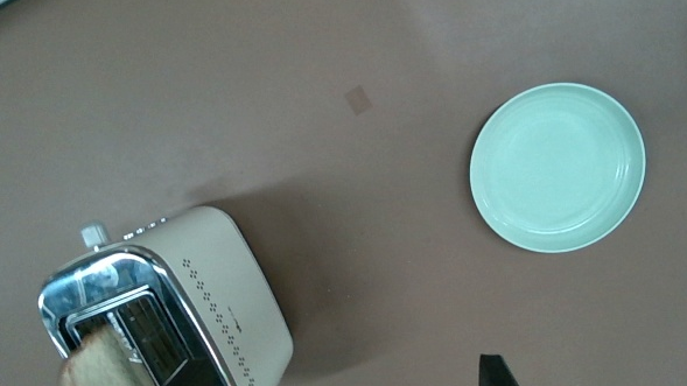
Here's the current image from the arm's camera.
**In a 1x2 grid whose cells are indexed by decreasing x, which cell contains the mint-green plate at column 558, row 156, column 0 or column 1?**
column 0

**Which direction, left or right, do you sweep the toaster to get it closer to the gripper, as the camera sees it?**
right

